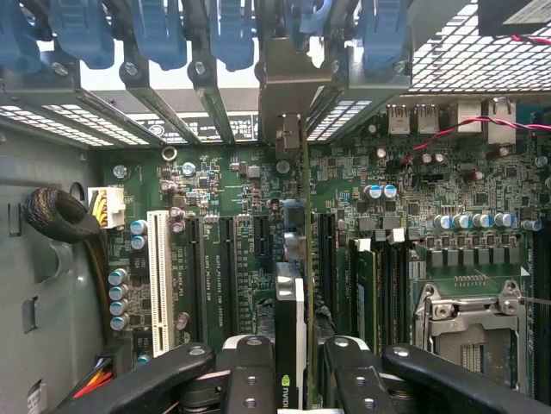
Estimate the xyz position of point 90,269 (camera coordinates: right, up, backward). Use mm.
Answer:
(-110, -35, -201)

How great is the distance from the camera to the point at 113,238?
0.207 metres

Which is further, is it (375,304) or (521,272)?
(521,272)

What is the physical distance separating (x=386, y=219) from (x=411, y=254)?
0.028 m

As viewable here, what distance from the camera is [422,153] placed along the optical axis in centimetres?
21.4

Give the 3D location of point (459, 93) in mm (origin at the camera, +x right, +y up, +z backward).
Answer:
(100, 64, -183)

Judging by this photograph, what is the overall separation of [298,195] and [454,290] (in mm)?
120

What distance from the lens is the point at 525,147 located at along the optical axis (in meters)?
0.221

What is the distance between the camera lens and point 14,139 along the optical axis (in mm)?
141

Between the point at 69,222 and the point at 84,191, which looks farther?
the point at 84,191

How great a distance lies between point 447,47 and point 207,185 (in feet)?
0.471

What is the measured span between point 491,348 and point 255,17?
0.798 ft

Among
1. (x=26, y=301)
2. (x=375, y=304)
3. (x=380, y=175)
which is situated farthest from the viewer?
(x=380, y=175)

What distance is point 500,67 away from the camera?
5.75 inches

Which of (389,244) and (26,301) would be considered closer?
(26,301)

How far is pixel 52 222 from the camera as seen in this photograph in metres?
0.144

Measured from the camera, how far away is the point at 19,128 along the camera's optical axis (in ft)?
0.449

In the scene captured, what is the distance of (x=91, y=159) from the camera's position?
0.203 meters

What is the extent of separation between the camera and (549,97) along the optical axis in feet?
0.637

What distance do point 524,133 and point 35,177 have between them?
0.934ft

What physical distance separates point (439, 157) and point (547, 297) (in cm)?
12.3

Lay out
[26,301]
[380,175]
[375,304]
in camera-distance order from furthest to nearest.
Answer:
[380,175] → [375,304] → [26,301]

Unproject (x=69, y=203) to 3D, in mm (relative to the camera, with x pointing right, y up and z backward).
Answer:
(-101, 3, -166)
